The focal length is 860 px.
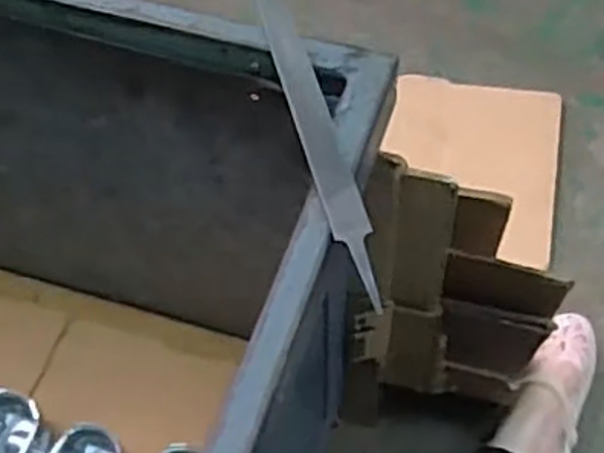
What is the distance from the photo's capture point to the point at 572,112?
133.7 centimetres

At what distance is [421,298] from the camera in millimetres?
753

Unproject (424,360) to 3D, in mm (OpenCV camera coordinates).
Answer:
(124, 135, 861)

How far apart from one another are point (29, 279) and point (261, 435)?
0.612 metres

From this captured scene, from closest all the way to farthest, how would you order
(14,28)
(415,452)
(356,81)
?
(356,81) → (14,28) → (415,452)

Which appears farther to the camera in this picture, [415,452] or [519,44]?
[519,44]

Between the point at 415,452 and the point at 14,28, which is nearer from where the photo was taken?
the point at 14,28

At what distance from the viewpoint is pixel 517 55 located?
4.524 ft

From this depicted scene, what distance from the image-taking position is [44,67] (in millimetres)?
609

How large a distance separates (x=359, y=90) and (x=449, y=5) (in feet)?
3.305

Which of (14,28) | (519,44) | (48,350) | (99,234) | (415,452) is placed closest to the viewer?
(14,28)

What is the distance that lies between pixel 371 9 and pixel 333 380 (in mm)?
826

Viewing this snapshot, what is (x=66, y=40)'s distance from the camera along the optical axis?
0.578 metres

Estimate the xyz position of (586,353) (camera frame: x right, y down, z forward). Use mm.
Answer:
(363, 161, 1087)

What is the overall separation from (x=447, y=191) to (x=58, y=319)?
1.524 feet

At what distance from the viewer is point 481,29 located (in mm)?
1416

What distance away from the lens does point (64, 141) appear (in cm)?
67.4

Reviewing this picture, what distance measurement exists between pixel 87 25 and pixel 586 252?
2.922 feet

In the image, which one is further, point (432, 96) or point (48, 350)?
point (432, 96)

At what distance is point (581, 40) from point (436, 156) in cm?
39.1

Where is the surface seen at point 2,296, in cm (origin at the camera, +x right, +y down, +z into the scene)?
(-31.7, 7.4, 92.9)

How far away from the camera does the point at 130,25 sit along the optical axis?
549 mm

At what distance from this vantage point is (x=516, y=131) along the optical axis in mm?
1257
